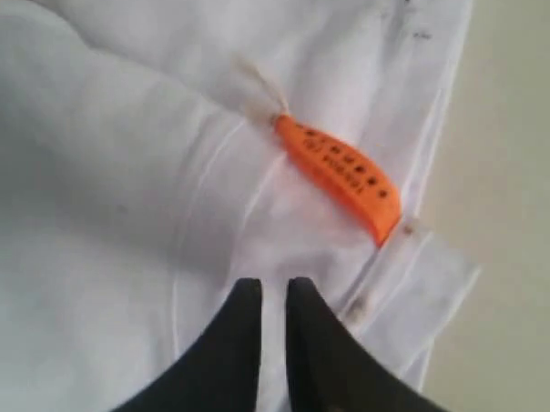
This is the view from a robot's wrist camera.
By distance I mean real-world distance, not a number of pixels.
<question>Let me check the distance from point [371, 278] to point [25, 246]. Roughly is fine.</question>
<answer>distance from point [371, 278] to point [25, 246] is roughly 129 mm</answer>
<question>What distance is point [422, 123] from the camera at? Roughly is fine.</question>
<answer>In this image, the depth of point [422, 123] is roughly 157 mm.</answer>
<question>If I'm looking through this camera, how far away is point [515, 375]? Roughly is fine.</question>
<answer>Measured from the camera, point [515, 375] is 153 mm away.</answer>
